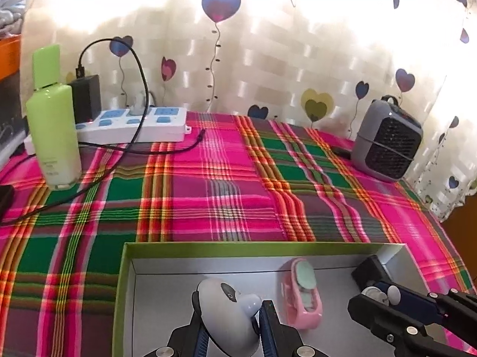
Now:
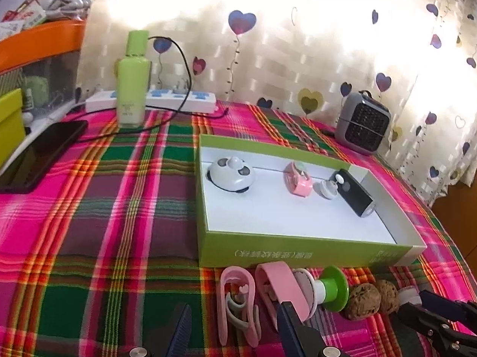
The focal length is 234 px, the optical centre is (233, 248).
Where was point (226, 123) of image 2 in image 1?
[197, 161]
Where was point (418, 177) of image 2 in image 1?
[435, 186]
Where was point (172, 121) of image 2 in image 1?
[119, 168]
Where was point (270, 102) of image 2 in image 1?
[265, 109]
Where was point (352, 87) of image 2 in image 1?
[369, 88]
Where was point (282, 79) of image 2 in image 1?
[280, 78]
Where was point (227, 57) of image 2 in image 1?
[205, 55]
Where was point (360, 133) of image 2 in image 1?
[384, 157]
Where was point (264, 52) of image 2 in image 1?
[254, 44]
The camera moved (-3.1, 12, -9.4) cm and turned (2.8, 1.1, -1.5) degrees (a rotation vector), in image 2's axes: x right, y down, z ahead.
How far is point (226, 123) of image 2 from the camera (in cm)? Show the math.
Match in image 1: (197, 161)
Lens distortion: too large to triangulate
Depth by eye ≈ 34.5 cm
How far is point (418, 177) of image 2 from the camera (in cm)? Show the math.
Match in image 1: (435, 186)
Lens distortion: too large to triangulate
Depth by eye ≈ 71.7 cm
